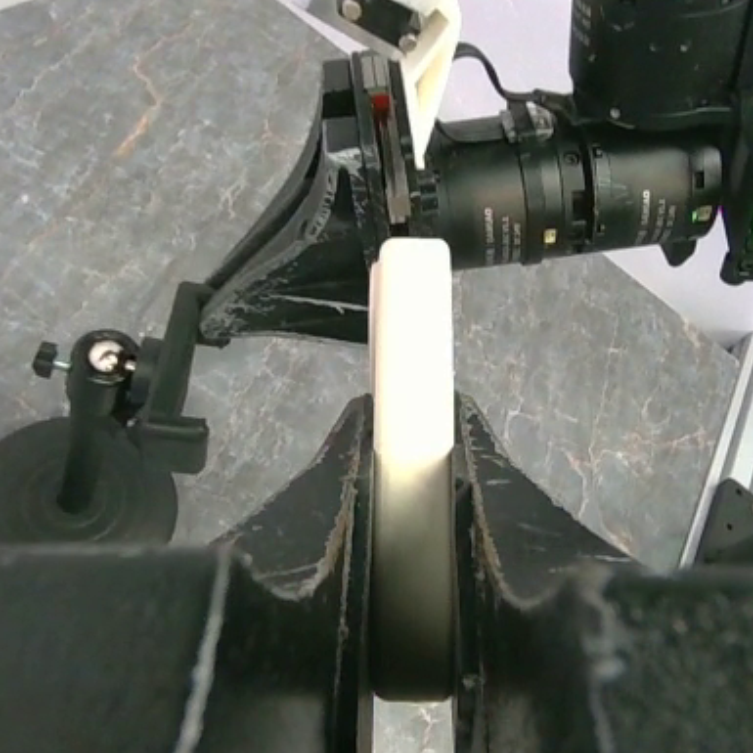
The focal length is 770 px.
> What is the longest dimension of the phone? Report lengths in millimetres.
68 millimeters
> What's the minimum gripper opening that fits around the phone? Report lengths in millimetres.
11 millimeters
> Distance of the phone from the lens? Report lengths in millimetres.
117 millimeters
